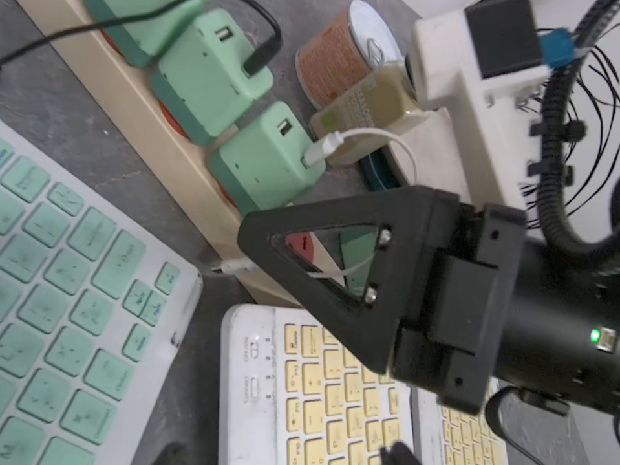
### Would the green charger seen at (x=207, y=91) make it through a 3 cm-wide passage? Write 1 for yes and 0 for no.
0

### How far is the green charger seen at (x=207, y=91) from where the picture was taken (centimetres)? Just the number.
19.6

